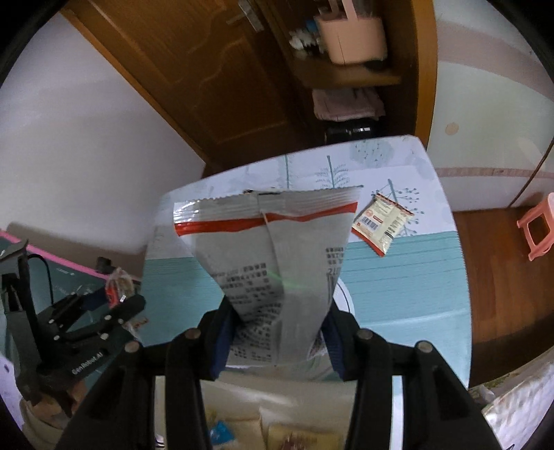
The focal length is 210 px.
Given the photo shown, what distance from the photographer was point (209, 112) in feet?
3.632

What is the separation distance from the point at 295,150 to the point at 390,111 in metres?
0.895

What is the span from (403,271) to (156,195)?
1.257 metres

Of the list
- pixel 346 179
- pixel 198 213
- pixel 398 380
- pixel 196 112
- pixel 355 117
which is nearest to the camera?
pixel 198 213

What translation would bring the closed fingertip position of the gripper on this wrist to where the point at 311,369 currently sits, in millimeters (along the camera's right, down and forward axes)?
(46, 148, 125)

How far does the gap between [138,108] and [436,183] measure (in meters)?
1.430

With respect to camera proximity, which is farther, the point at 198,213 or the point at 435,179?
the point at 435,179

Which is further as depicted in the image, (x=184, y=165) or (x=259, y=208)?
(x=184, y=165)

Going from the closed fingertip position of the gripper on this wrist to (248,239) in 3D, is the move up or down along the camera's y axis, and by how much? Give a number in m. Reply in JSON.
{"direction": "up", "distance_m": 0.036}

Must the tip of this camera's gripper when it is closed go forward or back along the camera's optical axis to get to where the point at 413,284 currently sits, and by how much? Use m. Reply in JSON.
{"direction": "forward", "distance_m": 0.117}

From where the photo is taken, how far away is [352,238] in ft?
1.005

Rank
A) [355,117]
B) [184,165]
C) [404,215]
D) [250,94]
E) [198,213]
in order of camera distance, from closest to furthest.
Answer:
1. [198,213]
2. [404,215]
3. [355,117]
4. [250,94]
5. [184,165]

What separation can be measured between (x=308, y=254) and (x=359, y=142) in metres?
0.375

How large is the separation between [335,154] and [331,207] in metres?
0.341

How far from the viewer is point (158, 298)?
0.408m

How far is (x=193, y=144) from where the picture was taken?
134.6 centimetres

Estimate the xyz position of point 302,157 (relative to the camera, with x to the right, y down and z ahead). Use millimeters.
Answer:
(50, -163, 403)

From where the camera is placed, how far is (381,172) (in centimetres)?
32.7

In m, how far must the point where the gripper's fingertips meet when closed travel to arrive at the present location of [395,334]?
0.209

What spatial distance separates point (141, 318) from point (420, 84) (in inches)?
25.82

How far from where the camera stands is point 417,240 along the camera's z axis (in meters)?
0.266

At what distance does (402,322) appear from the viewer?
0.769ft

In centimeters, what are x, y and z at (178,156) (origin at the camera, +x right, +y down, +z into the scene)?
(-67.7, -55.8, 125.3)

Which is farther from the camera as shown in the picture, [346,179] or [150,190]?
[150,190]

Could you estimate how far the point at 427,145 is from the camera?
0.481 metres

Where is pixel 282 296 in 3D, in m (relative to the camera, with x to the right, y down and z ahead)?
(0.002, 0.026, 0.091)

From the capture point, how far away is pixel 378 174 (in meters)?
0.328
